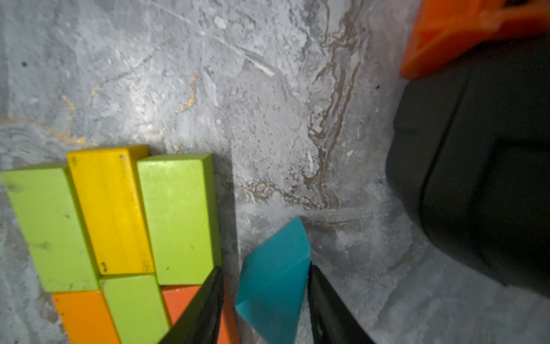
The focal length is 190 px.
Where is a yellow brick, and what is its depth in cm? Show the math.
Pixel: (104, 171)
Edges: (107, 148), (116, 274)
Apparent size = √((116 − 107)² + (274 − 148)²) = 126 px
Real size ≈ 5.9 cm
Depth = focal length × real size ÷ apparent size = 190 × 5.9 ÷ 126 = 8.9 cm
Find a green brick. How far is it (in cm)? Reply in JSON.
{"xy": [176, 177], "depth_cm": 8.3}
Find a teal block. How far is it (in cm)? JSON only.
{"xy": [276, 267], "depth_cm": 8.6}
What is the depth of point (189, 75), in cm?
8.8
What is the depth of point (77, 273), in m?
0.094
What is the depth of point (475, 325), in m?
0.128
